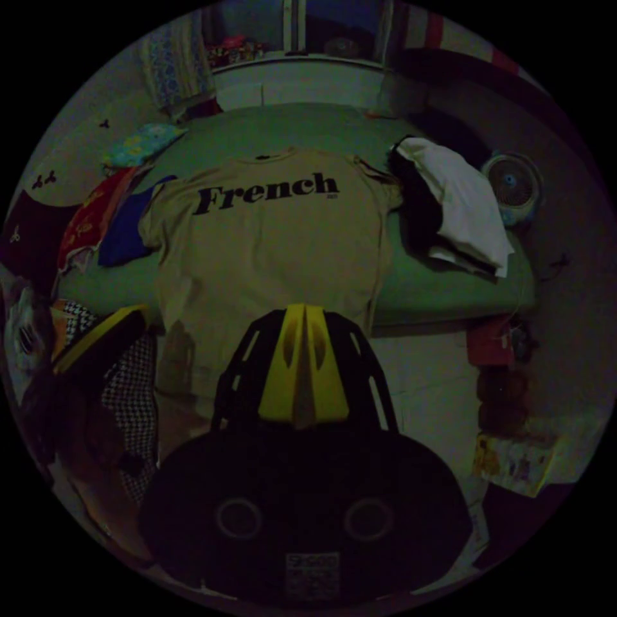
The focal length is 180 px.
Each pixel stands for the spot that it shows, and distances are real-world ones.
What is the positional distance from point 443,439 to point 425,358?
0.53 metres

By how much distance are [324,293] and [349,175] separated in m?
0.41

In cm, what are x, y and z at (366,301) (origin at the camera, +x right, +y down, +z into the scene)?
(12.2, -2.9, 37.6)

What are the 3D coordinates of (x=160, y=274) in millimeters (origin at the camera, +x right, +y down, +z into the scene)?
(-411, -109, 395)

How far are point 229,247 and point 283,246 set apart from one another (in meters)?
0.14

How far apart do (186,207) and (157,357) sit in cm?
86.9

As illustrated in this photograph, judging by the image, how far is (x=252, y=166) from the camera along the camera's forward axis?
497 mm

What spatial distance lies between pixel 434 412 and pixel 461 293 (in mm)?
761

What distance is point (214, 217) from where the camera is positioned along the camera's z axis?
0.43m

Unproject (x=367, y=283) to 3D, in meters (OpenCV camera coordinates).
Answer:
(0.124, -0.065, 0.371)

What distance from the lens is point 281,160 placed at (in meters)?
0.50

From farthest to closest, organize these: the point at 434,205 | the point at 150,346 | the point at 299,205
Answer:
the point at 150,346 > the point at 299,205 > the point at 434,205

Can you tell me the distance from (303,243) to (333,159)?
0.40m

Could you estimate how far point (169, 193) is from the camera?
0.43 metres

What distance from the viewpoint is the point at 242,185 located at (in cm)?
46.1

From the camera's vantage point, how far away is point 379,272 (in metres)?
0.37

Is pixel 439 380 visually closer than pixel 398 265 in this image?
No

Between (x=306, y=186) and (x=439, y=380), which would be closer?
(x=306, y=186)

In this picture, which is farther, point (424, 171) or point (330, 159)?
point (330, 159)

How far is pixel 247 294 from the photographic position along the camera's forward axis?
0.36 m

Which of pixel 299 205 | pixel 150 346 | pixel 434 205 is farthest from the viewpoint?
pixel 150 346

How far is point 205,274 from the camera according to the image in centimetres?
38.2

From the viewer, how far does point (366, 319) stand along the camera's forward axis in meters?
0.39
